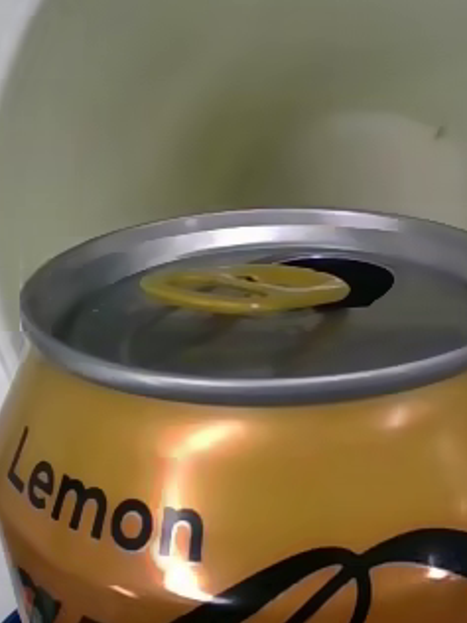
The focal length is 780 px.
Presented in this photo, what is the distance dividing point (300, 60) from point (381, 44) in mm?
34

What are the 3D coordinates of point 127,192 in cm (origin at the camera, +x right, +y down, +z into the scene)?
(-3.9, -4.4, 29.6)

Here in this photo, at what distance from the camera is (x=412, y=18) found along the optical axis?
290mm

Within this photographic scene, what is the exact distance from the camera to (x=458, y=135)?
0.374 meters

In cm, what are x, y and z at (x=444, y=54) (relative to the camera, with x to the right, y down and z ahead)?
(8.4, -10.3, 30.6)

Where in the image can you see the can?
(286, 568)

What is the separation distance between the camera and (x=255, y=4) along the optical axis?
0.279 metres

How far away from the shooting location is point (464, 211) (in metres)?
0.391

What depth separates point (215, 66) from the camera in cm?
30.3

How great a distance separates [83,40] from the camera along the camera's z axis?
23.6 cm

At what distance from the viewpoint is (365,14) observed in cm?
29.5

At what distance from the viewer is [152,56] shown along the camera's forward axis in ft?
0.889
